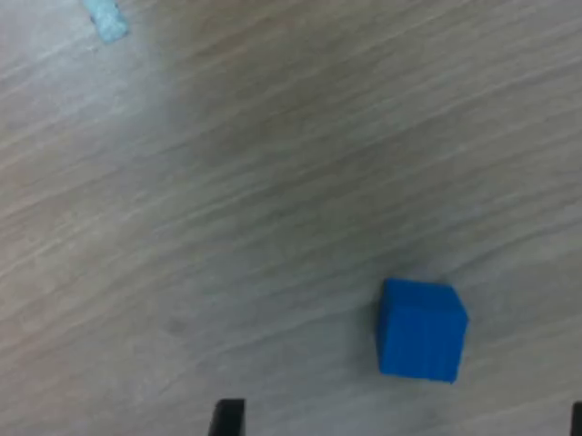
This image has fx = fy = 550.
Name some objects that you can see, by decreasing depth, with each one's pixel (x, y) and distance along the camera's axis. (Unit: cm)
light blue tape piece: [111, 24]; 19.3 cm
blue cube: [421, 329]; 18.5 cm

